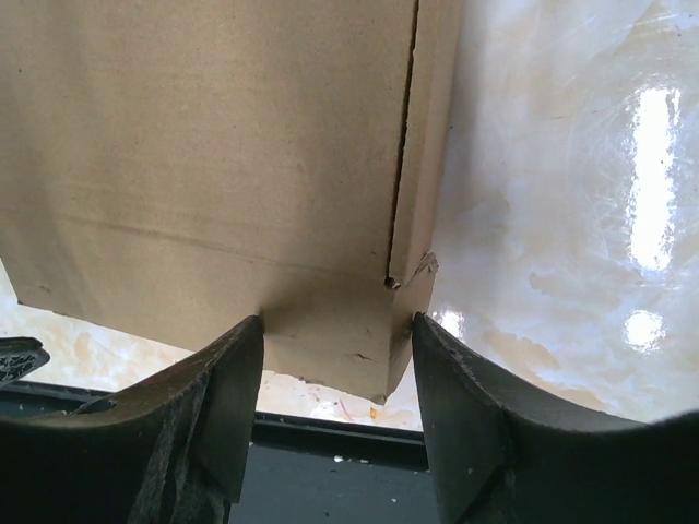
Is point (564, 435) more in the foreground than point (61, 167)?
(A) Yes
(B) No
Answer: A
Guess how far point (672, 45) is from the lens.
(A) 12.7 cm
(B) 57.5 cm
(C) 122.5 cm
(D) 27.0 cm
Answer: A
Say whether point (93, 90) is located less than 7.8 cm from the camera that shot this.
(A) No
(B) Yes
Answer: A
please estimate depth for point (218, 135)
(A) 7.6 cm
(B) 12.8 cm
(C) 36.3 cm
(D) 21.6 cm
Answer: B
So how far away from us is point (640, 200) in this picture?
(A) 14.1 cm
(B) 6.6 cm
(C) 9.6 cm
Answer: A
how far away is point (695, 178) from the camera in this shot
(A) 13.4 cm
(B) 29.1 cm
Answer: A
